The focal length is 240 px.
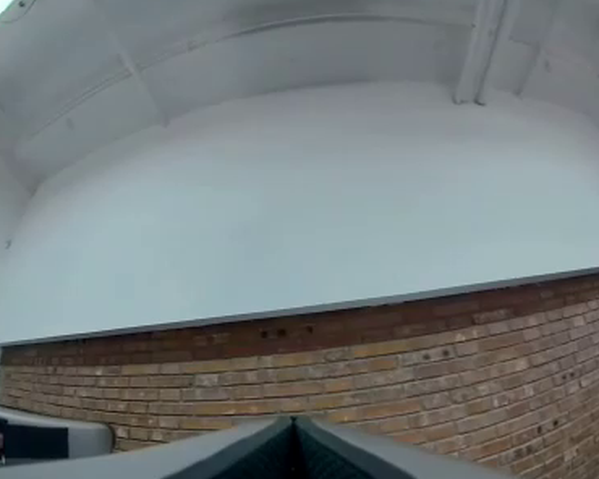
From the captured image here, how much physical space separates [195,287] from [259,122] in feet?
3.925

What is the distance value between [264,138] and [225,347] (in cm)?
121.4

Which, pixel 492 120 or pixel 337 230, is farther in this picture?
pixel 492 120

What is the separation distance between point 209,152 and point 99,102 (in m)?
1.276

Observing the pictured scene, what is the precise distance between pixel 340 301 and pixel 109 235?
4.413 feet

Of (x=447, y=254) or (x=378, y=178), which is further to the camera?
(x=378, y=178)

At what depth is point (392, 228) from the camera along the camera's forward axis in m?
1.018

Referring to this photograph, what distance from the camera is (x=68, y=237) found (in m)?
1.321

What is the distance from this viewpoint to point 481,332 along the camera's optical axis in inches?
33.61

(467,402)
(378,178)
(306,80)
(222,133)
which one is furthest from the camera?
(306,80)

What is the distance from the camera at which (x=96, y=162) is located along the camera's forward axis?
1.803 meters

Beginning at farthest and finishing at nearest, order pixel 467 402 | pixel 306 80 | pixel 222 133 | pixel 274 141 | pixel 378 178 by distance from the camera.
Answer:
pixel 306 80 → pixel 222 133 → pixel 274 141 → pixel 378 178 → pixel 467 402

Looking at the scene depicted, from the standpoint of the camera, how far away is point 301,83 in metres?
1.857

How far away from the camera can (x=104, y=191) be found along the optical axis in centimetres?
150.7

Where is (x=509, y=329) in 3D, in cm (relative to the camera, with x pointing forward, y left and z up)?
(84.4, -93.3, -34.2)

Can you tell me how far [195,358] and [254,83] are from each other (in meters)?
1.957

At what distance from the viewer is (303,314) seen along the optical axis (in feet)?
3.238

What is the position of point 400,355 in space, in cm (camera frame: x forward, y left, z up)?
(84.7, -40.4, -43.7)

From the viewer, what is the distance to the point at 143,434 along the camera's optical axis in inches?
28.87

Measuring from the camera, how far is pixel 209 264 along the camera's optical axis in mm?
1015

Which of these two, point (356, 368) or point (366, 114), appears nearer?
point (356, 368)

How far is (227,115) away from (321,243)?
1347 mm

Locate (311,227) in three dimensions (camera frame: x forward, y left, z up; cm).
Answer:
(106.4, -5.2, 5.3)
